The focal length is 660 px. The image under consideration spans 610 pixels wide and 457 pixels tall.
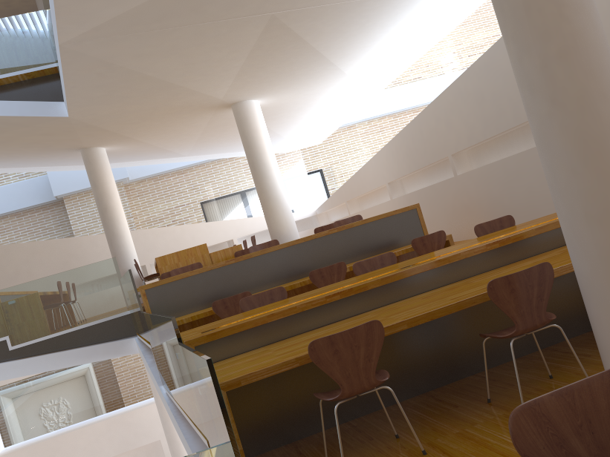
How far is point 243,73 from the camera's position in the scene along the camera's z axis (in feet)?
27.7

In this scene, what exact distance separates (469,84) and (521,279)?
425cm

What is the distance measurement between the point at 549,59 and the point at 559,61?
46mm

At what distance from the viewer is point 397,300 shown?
427 cm

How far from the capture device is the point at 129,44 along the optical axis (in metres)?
6.46

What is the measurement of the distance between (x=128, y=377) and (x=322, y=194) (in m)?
5.53

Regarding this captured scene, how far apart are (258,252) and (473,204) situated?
2673 mm

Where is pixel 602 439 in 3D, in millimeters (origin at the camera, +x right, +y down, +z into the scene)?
(630, 447, 1396)

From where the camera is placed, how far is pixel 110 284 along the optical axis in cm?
902

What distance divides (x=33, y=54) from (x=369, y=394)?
7.33m

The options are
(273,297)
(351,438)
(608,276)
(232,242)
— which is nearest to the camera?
(608,276)

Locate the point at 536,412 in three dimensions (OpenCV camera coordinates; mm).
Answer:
(482, 384, 1372)

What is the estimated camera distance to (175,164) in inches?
553

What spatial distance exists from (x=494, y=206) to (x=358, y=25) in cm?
253

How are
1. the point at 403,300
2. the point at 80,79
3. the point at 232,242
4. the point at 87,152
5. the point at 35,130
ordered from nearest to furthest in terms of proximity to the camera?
the point at 403,300
the point at 80,79
the point at 35,130
the point at 87,152
the point at 232,242

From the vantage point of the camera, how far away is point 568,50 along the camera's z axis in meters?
2.95

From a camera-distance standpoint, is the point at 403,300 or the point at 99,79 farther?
the point at 99,79

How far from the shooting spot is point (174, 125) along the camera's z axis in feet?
35.4

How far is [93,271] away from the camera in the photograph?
8.99m

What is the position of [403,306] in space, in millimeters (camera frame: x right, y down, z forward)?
(593, 470, 3988)

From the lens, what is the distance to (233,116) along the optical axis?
10845 millimetres

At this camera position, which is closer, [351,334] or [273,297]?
[351,334]

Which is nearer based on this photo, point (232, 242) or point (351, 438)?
point (351, 438)
